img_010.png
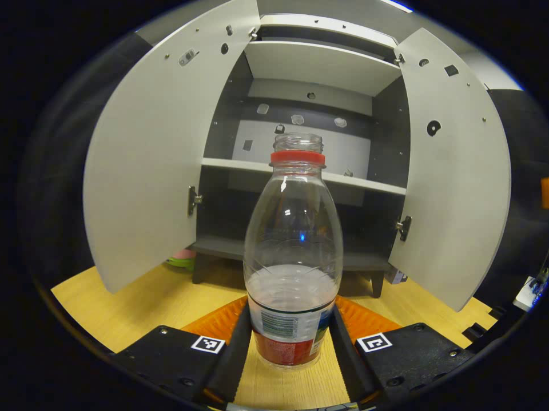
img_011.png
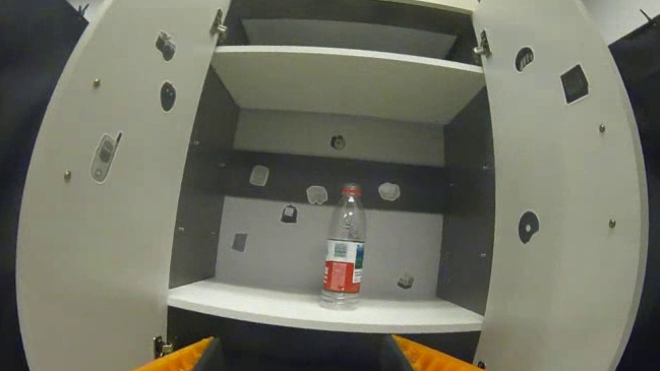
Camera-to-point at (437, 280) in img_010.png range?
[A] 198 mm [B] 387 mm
A
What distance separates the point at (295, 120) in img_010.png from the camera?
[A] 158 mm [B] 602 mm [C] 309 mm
B
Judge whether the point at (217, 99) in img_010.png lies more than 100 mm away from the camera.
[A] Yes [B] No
A
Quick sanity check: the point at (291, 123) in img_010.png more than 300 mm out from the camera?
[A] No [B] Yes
B
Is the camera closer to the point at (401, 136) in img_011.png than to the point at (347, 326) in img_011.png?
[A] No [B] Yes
A
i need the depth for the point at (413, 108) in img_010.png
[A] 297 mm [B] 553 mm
A
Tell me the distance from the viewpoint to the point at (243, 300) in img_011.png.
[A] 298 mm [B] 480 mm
B
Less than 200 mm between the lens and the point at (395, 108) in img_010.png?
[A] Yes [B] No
B
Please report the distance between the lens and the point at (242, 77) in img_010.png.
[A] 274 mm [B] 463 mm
B
